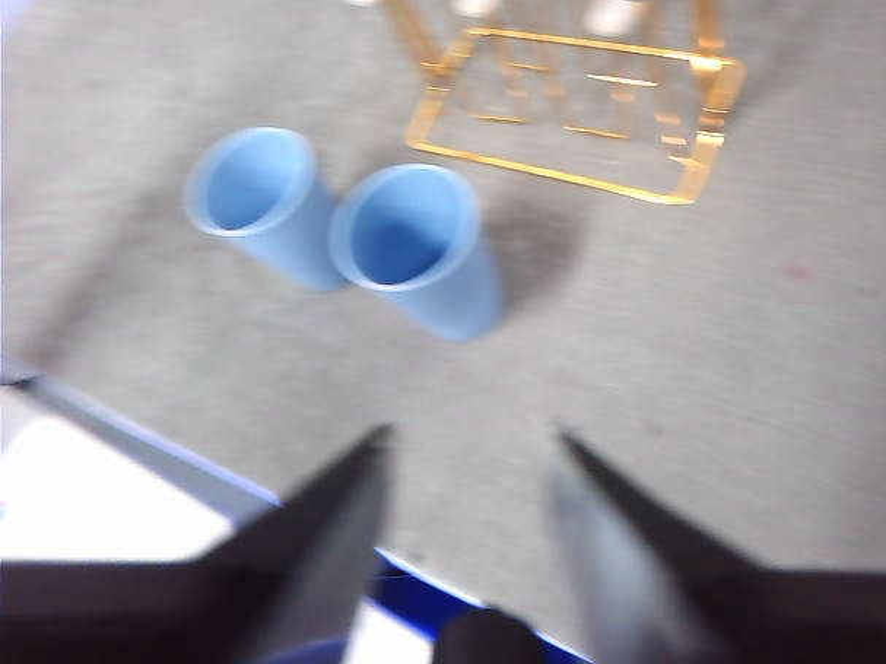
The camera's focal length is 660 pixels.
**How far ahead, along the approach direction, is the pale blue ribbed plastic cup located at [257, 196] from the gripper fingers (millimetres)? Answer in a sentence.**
The forward distance from the fingertips along the gripper's axis to the pale blue ribbed plastic cup located at [257, 196] is 356 millimetres.

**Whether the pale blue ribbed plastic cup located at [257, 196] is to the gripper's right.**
No.

